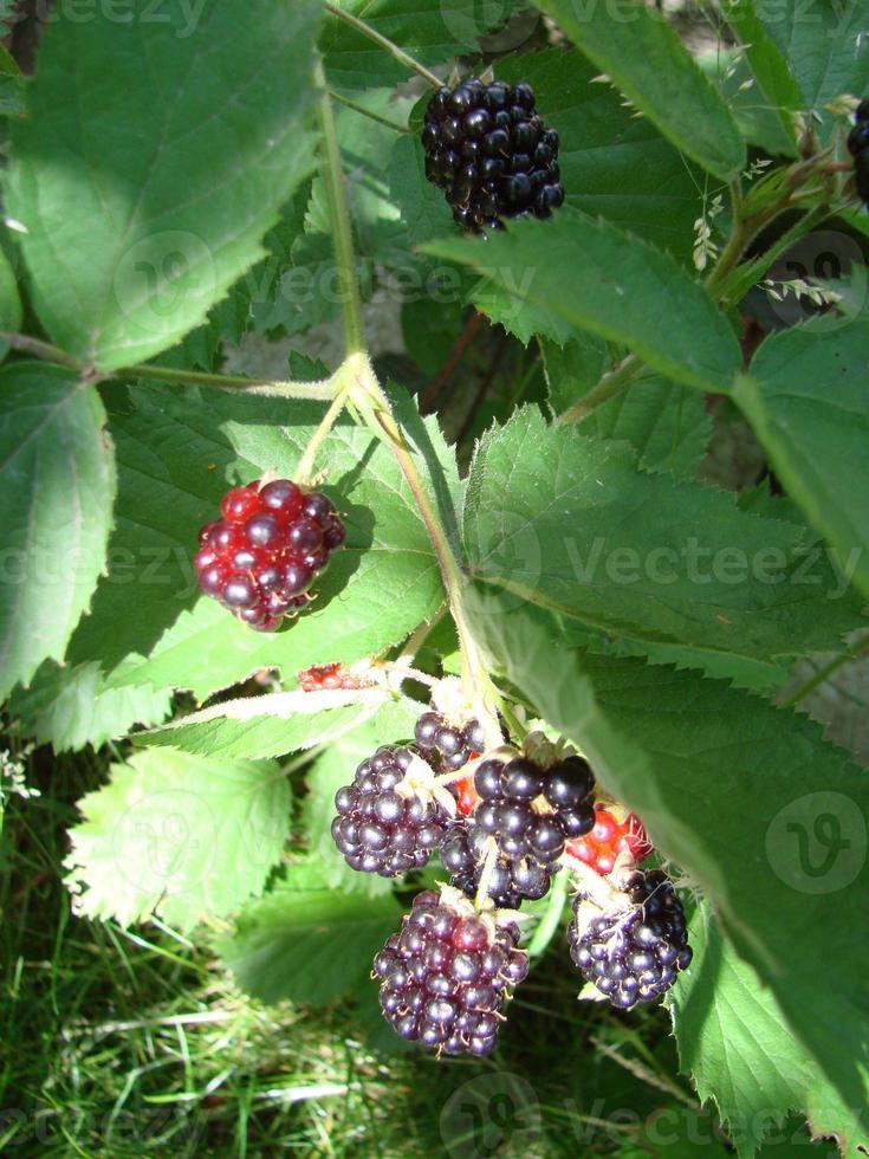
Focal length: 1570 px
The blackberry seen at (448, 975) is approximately 2.2 centimeters in width.
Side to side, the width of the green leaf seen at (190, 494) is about 4.6 centimeters.
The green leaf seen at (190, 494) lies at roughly 23.2 centimeters from the camera.
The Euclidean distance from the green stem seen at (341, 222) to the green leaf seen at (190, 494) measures 4.6 centimeters.
